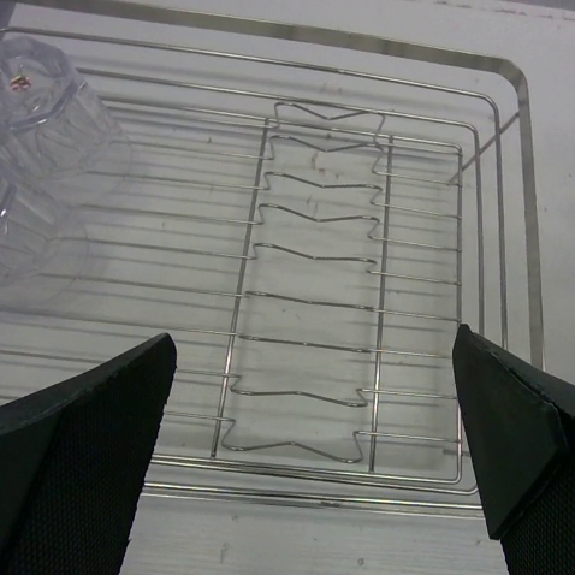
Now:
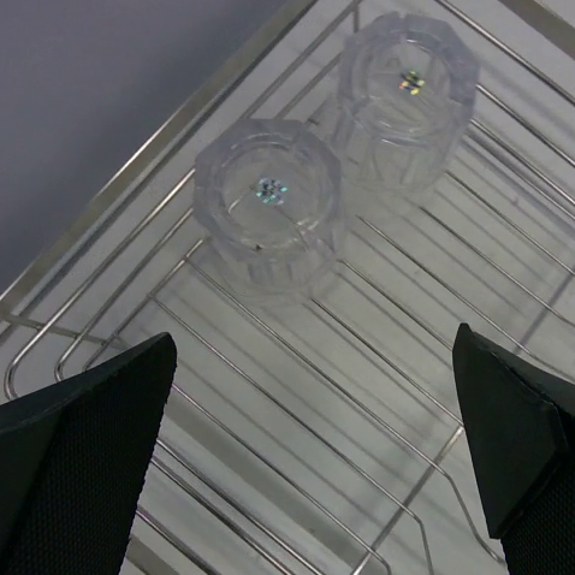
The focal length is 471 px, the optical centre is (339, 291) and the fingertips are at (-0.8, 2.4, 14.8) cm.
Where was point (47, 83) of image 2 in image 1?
out of view
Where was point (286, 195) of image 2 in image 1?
out of view
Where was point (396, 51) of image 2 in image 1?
out of view
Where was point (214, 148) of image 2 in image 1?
out of view
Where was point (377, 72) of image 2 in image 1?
out of view
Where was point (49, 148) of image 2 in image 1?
out of view
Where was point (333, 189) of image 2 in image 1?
[3, 174]
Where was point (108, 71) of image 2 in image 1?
out of view
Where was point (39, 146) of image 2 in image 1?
out of view
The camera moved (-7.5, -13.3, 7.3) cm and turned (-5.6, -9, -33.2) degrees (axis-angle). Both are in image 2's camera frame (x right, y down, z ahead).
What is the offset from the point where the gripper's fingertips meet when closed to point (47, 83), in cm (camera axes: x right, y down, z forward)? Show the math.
Match in image 1: out of view, so can't triangulate
Depth by eye ≈ 25.5 cm
Right of the camera ≈ -16.1 cm
Down from the camera ≈ -11.4 cm
From the fingertips = (right, down, depth) − fingertips = (-16.1, -11.4, 25.5) − (-0.8, 2.4, 14.8) = (-15.3, -13.8, 10.7) cm
Would the fingertips close on that exact spot? no
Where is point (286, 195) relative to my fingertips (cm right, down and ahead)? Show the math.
Match in image 1: out of view, so can't triangulate
Depth by eye ≈ 20.4 cm
Right of the camera = (x − centre x) × depth ÷ focal length = (286 − 339) × 20.4 ÷ 471 = -2.3 cm
Down from the camera = (y − centre y) × depth ÷ focal length = (195 − 291) × 20.4 ÷ 471 = -4.2 cm
From the fingertips = (right, down, depth) − fingertips = (-2.3, -4.2, 20.4) − (-0.8, 2.4, 14.8) = (-1.5, -6.6, 5.6) cm
Would the fingertips close on that exact spot? no
